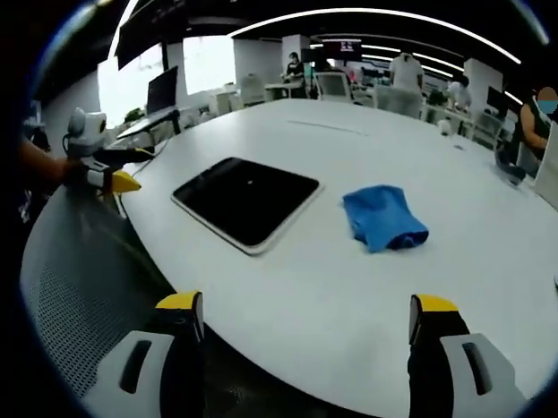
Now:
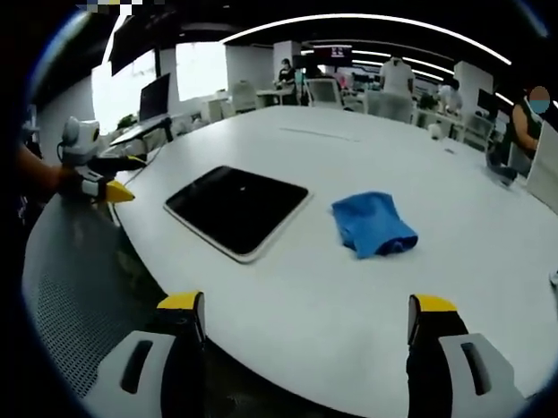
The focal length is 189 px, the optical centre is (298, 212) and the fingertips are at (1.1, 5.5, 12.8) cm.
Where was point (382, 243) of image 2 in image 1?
[392, 237]
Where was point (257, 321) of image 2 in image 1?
[264, 315]
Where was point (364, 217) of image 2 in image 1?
[375, 210]
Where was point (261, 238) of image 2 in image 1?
[270, 230]
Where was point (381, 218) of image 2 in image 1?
[392, 212]
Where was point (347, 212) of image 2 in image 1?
[358, 205]
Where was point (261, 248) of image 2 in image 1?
[271, 240]
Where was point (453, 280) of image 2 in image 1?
[461, 278]
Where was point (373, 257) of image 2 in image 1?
[384, 251]
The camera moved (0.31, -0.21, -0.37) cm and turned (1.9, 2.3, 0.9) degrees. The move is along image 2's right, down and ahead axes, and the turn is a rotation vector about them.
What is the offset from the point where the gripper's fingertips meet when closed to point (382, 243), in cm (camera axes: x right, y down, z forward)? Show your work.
Match in image 1: (392, 237)
Lens distortion: small
Without the rotation = (392, 237) rotated by (-1.9, -2.3, -0.9) degrees = (384, 241)
Parallax in x = 384 - 382 = 2 px, too small to triangulate
Depth by eye ≈ 19.4 cm
Right of the camera ≈ 9.3 cm
Down from the camera ≈ 3.4 cm
Offset = (right, down, depth) - fingertips = (9.3, 3.4, 19.4) - (1.1, 5.5, 12.8) = (8.2, -2.1, 6.6) cm
Between the fingers? no
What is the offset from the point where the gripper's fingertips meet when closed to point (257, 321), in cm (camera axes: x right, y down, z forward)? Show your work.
Match in image 1: (264, 315)
Lens distortion: too large to triangulate
Depth by eye ≈ 14.9 cm
Right of the camera ≈ -3.7 cm
Down from the camera ≈ 10.0 cm
Offset = (right, down, depth) - fingertips = (-3.7, 10.0, 14.9) - (1.1, 5.5, 12.8) = (-4.8, 4.5, 2.1) cm
Between the fingers? no
